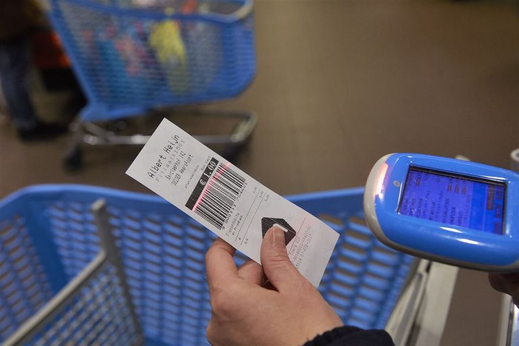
How far is the receipt from me, looking through this camera, in centimeters? Tell me briefly.
Maybe 56 cm.

Can you tell if the spot at 505,180 is more than 90 cm away from the camera?
no

What distance is the spot at 518,212 from the camera at, in centimeters? Answer in a sentence.
The depth is 55 cm.

Estimate the camera's range to the spot at 474,223. Report lengths in centimeters. Answer in a sentence.
The depth is 55 cm.

So how far is the receipt at 230,200 from the spot at 225,188, in centimeters? Answer in a sentence.
It comes to 1 cm.

